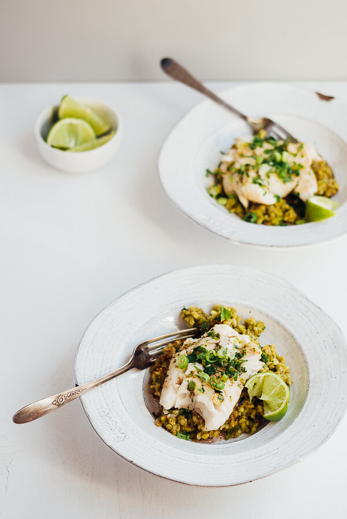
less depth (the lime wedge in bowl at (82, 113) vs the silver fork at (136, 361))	The silver fork
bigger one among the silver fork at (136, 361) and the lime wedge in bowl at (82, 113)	The silver fork
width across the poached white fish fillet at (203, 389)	62 mm
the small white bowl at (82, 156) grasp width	91 mm
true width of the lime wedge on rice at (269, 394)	32 mm
